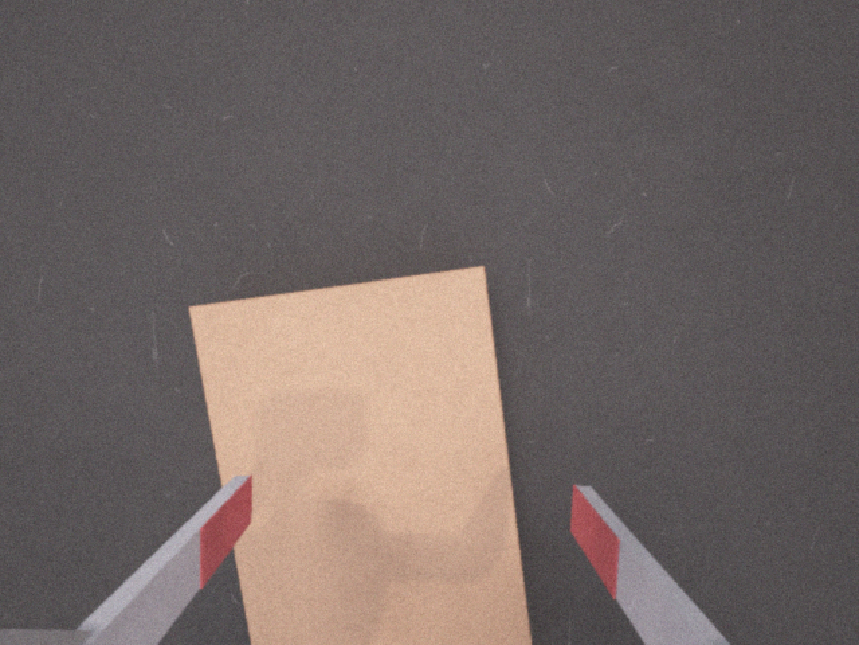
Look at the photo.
**Question:** The point at <771, 491> closer than 9.2 centimetres to the fingertips?
**Answer:** no

**Question:** I'm trying to aim at the point at <75, 174> — tell me the sideways and up/down shift. Roughly is fine.
**Answer:** Move the gripper 17 centimetres left and 12 centimetres up.

**Question:** Tell the distance of the fingers tips to the box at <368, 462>. Roughly is fine.
**Answer:** Around 7 centimetres, I'd say.

